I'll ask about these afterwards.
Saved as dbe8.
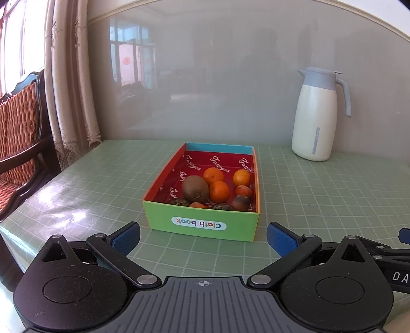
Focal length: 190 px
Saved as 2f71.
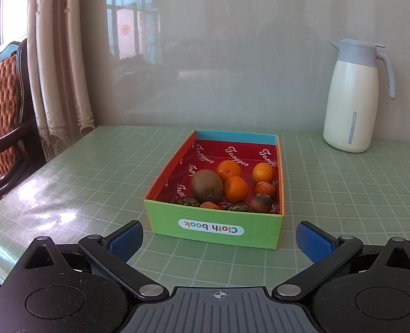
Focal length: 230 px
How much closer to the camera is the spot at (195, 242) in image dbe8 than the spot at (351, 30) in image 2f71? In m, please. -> 0.175
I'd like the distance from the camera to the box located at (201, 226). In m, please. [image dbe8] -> 0.262
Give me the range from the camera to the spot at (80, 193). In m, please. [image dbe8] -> 0.376
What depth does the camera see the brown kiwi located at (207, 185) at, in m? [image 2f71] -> 0.328
